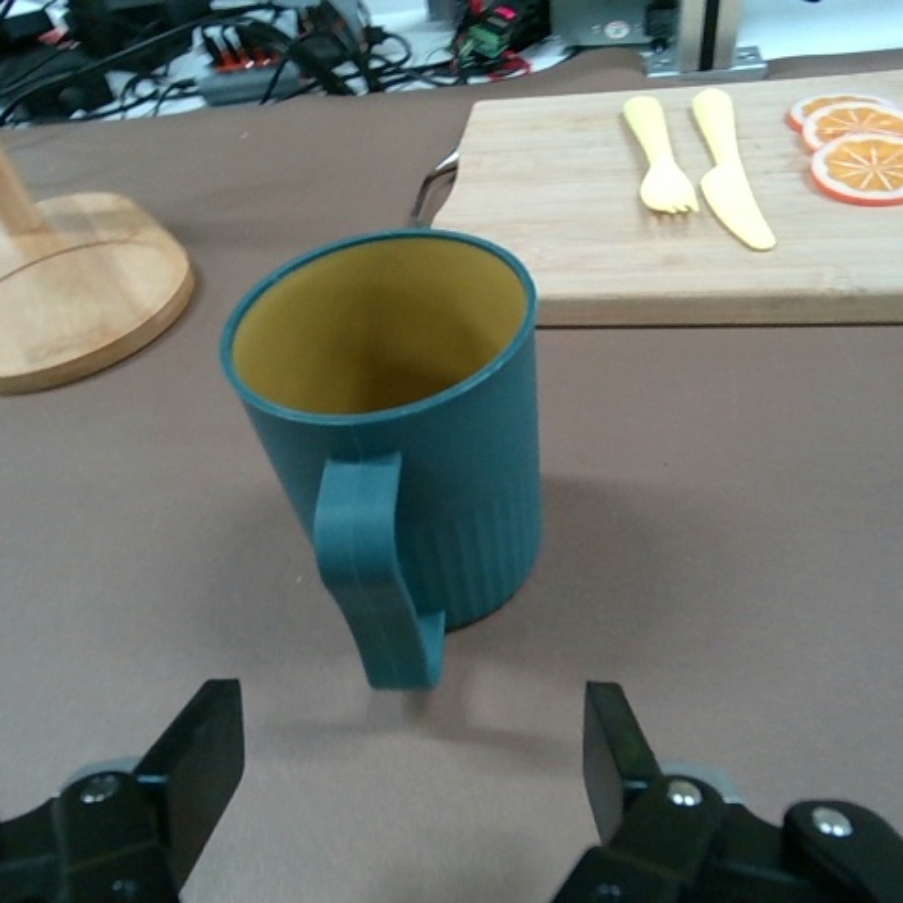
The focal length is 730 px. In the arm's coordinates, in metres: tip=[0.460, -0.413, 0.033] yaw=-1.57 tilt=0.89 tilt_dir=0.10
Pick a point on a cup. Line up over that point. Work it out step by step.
Cup: pixel (379, 358)
Where the gripper would land: (440, 806)
Gap right in the image ≈ -0.014 m
Gap up in the image ≈ 0.129 m
Image right, in the arm's axes = (cos(yaw), sin(yaw)) = (cos(-1.57), sin(-1.57)) = (0.001, -1.000)
Image up, in the arm's axes = (-sin(yaw), cos(yaw)) = (1.000, 0.001)
Move = gap right · image right + gap up · image up = -0.014 · (0.001, -1.000) + 0.129 · (1.000, 0.001) = (0.129, 0.014) m
New position = tip + move = (0.460, -0.413) + (0.129, 0.014) = (0.589, -0.399) m
Length of the move = √(0.129² + 0.014²) = 0.130 m
Lined up to begin with (within 0.02 m)? 0.130 ≥ 0.02, so no
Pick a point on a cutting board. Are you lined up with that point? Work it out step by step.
Cutting board: pixel (550, 177)
Where the gripper would land: (440, 806)
Gap right in the image ≈ 0.063 m
Gap up in the image ≈ 0.324 m
Image right, in the arm's axes = (cos(yaw), sin(yaw)) = (cos(-1.57), sin(-1.57)) = (0.001, -1.000)
Image up, in the arm's axes = (-sin(yaw), cos(yaw)) = (1.000, 0.001)
Move = gap right · image right + gap up · image up = 0.063 · (0.001, -1.000) + 0.324 · (1.000, 0.001) = (0.324, -0.063) m
New position = tip + move = (0.460, -0.413) + (0.324, -0.063) = (0.784, -0.476) m
Length of the move = √(0.324² + (-0.063)²) = 0.330 m
Lined up (within 0.02 m)? 0.330 ≥ 0.02, so no
